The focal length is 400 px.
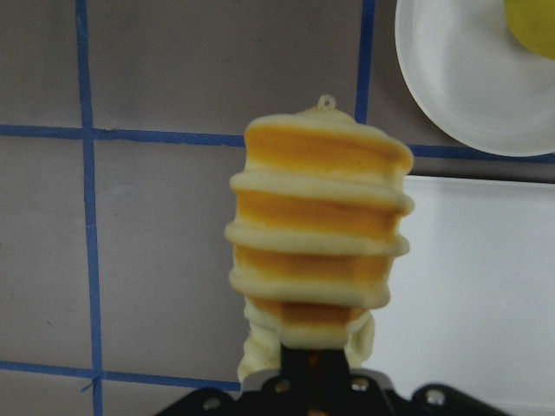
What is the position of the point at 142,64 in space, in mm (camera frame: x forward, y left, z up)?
(343, 116, 122)

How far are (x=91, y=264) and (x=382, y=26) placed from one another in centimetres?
33.4

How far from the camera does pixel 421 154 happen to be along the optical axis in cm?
34.2

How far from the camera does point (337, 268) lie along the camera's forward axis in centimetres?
13.5

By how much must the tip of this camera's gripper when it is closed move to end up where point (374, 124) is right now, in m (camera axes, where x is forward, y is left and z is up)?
(0.180, -0.068, 0.128)

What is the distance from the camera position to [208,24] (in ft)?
1.092

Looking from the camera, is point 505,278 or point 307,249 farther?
point 505,278

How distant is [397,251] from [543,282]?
11.44 inches

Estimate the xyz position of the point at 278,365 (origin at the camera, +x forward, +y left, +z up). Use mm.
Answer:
(144, 0, -56)

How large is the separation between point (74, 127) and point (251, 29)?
6.99 inches

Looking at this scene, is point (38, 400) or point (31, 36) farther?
point (38, 400)

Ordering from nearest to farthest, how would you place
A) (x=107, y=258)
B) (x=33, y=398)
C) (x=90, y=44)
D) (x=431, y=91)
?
1. (x=431, y=91)
2. (x=90, y=44)
3. (x=107, y=258)
4. (x=33, y=398)

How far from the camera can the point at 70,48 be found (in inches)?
13.55

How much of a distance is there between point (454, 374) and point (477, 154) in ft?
0.669

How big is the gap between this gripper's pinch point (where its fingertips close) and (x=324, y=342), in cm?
2.4

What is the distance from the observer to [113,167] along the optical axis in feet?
1.188

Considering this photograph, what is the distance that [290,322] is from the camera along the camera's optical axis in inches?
5.31

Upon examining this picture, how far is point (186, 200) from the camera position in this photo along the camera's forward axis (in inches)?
14.32

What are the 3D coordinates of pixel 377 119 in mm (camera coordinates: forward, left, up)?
(339, -83, 75)

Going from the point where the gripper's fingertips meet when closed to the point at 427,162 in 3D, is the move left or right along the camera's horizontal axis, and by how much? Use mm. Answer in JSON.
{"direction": "right", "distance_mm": 115}

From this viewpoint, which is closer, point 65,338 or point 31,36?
point 31,36

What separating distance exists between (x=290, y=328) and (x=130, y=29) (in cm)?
30.6

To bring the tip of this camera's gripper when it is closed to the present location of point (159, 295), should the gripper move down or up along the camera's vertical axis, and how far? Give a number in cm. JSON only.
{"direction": "down", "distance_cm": 2.5}

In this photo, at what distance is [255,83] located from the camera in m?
0.340

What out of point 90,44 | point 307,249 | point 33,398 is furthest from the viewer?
point 33,398

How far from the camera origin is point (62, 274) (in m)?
0.386
